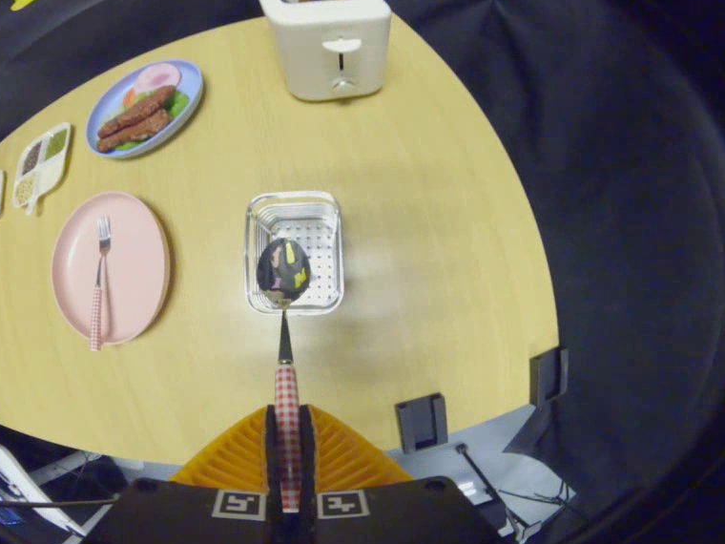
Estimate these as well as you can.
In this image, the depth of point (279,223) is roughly 11.5 inches.
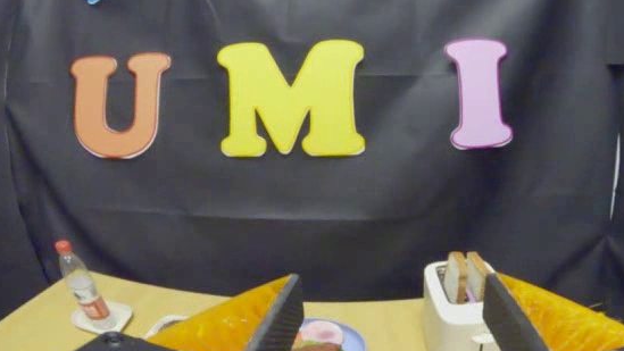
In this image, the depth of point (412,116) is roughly 33.5 inches.
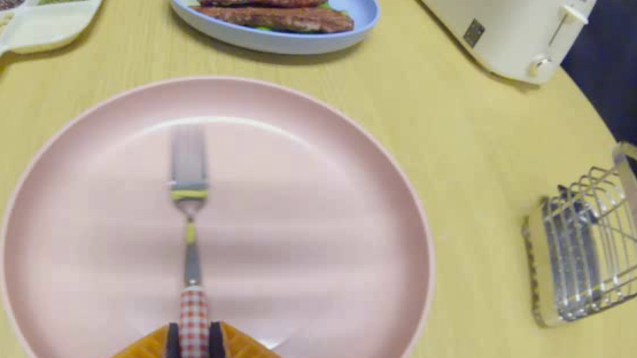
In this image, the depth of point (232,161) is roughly 7.9 inches.
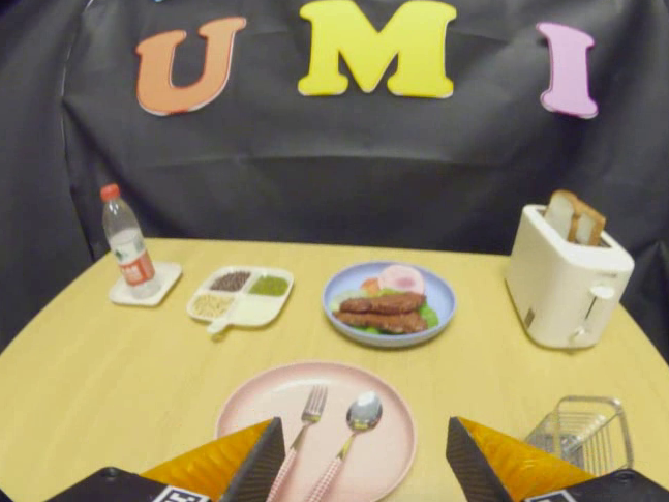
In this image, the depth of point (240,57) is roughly 25.7 inches.
